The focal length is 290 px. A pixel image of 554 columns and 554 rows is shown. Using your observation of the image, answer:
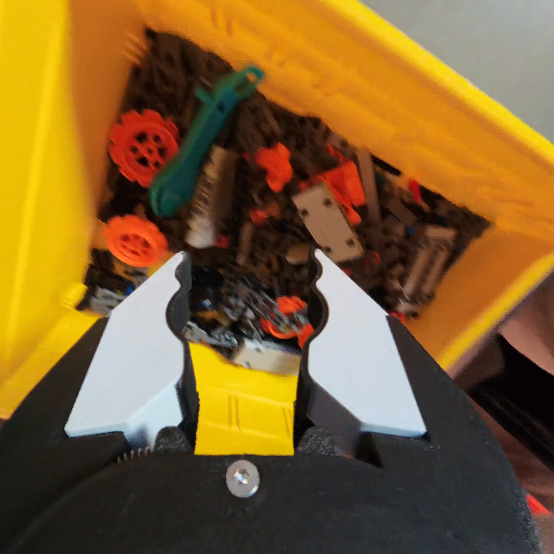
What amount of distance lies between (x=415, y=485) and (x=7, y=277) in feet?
0.504

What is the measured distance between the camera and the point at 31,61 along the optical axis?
80 mm

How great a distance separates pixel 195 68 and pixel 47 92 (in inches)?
3.09

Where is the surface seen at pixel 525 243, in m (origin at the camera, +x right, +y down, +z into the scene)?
(0.166, -0.023, 0.212)

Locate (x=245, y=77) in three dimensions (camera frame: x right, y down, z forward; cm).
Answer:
(-1.6, -9.3, 13.4)

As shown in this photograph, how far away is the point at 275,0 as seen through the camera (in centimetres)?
8.3

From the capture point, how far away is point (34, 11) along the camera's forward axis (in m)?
0.075

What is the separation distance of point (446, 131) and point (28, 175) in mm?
160

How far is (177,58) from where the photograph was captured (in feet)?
0.463

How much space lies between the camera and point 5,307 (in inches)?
4.57

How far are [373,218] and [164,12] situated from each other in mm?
159

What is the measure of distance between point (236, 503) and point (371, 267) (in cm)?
18.7

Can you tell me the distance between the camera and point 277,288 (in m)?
0.221

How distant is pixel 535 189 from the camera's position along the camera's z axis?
0.452 feet

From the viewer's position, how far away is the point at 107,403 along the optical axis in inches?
2.47

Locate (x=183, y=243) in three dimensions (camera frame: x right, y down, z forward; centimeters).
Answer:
(-6.6, -2.3, 19.4)

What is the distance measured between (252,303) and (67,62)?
0.166 m

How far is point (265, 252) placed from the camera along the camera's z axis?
0.199m
